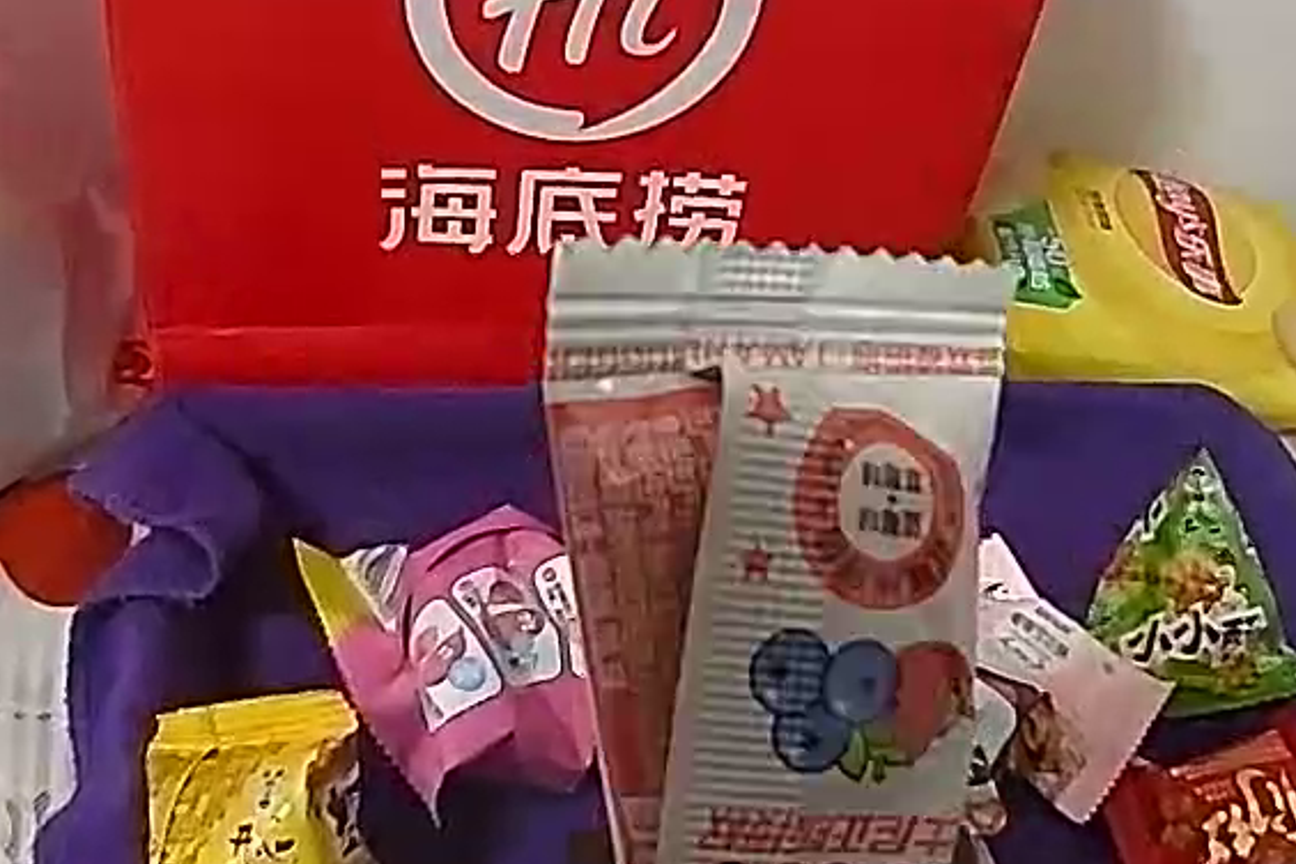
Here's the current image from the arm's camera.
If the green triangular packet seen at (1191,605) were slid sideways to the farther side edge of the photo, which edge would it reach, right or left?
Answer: left
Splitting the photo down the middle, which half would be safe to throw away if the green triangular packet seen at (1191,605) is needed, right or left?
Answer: left
